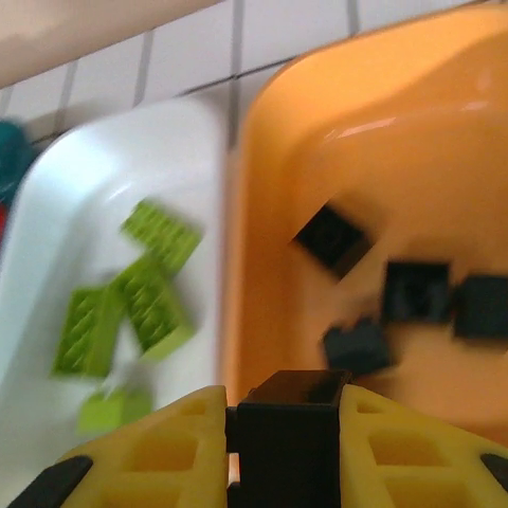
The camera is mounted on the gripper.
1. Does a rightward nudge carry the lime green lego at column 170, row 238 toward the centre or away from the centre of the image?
Toward the centre.
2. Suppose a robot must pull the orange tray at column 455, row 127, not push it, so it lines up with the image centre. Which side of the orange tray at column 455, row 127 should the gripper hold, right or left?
Left.
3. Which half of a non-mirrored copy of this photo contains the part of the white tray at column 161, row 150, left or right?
Left.
